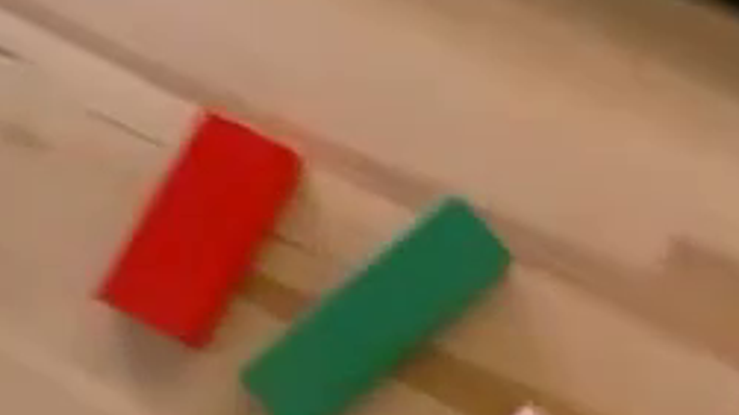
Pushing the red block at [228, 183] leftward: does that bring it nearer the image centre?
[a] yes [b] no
b
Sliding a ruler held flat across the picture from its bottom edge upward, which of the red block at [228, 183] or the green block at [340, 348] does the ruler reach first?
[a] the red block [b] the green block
b
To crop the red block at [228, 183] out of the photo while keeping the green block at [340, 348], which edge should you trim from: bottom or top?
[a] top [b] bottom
a
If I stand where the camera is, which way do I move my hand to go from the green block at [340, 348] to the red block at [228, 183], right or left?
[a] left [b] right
a
